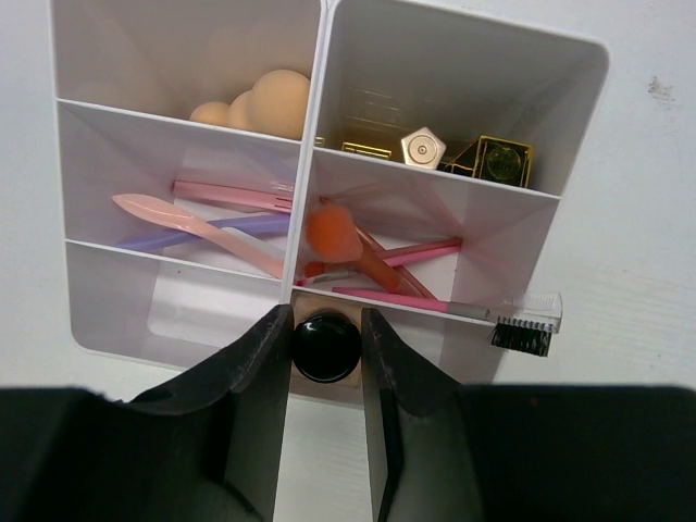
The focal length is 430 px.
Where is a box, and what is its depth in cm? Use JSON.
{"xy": [457, 76], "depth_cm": 17.0}
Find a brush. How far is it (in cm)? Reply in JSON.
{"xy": [522, 327], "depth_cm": 16.0}
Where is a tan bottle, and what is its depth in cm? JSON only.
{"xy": [327, 348], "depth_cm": 13.0}
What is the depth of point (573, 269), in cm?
26.3
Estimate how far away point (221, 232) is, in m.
0.22
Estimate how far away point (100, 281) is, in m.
0.20
